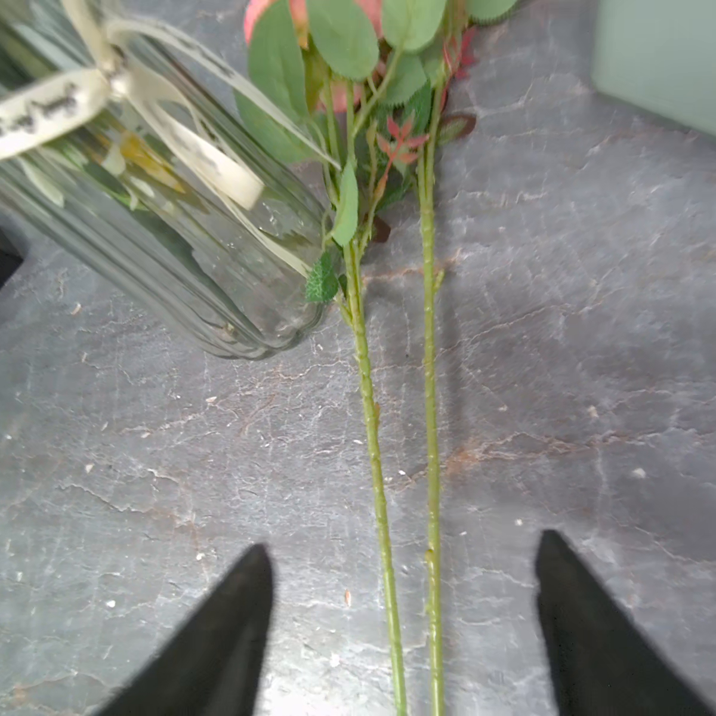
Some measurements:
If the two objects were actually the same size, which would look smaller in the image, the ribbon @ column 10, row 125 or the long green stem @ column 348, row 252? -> the long green stem
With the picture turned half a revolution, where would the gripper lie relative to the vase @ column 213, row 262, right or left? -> left
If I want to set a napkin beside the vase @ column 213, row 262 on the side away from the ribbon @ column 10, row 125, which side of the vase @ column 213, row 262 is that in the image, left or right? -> right
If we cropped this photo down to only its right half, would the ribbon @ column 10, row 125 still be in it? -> no
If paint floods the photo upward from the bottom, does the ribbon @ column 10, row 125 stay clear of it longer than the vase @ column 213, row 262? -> yes
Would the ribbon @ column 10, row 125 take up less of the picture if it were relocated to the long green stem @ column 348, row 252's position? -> yes
